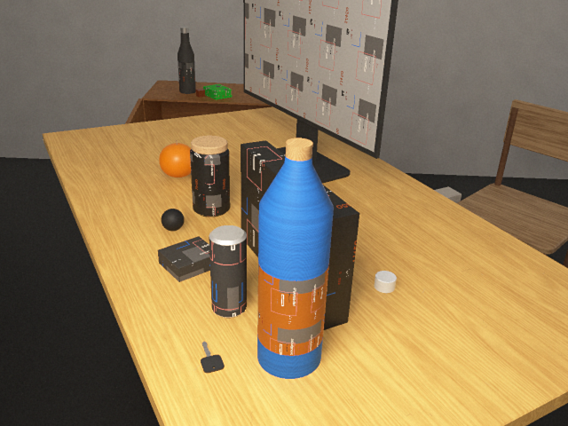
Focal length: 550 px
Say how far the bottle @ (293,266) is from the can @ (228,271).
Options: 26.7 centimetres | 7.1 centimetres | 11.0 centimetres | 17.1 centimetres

17.1 centimetres

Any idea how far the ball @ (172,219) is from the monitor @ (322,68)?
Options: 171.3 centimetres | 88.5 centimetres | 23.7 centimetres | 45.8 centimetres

45.8 centimetres

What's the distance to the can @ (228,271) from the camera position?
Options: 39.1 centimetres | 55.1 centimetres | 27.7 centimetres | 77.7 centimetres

77.7 centimetres

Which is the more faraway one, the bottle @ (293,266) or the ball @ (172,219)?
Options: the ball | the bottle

the ball

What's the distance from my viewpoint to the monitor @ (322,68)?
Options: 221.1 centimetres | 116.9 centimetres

116.9 centimetres

